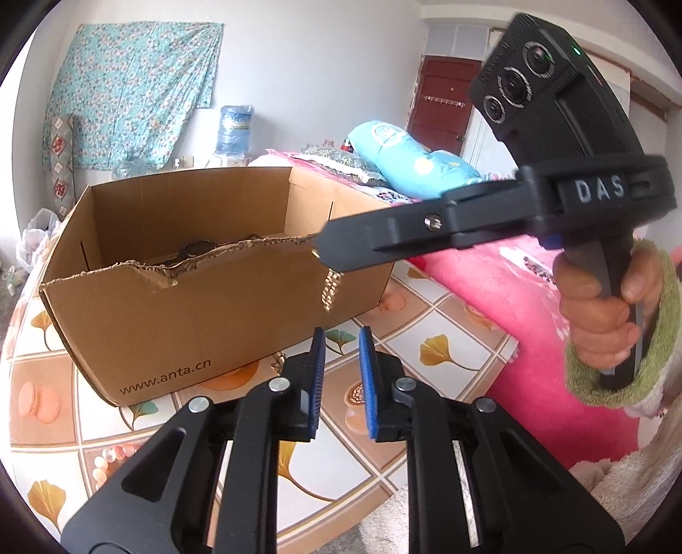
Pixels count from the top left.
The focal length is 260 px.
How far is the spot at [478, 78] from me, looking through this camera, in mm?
around 107 millimetres

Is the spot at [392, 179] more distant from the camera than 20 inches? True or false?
true

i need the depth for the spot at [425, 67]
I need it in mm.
around 2366 millimetres

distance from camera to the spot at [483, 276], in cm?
around 35.9 centimetres

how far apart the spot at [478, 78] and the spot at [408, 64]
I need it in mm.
around 3264 millimetres

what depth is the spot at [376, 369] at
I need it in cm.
around 8.7 centimetres

